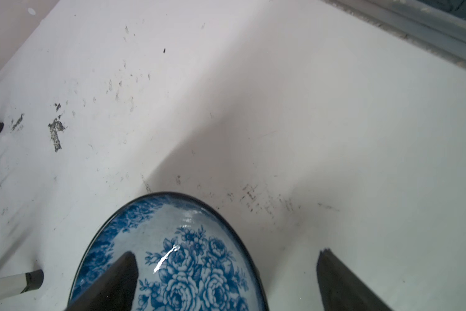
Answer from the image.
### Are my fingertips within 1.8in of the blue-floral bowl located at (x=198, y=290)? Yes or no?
No.

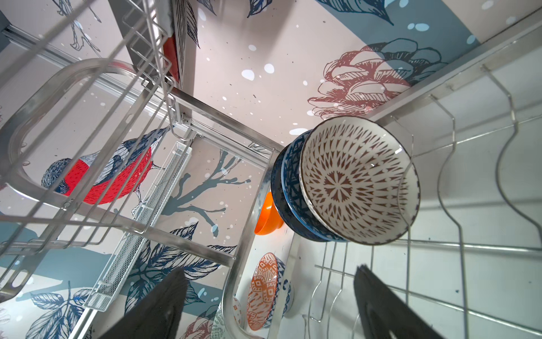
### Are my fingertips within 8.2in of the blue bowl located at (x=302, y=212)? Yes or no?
Yes.

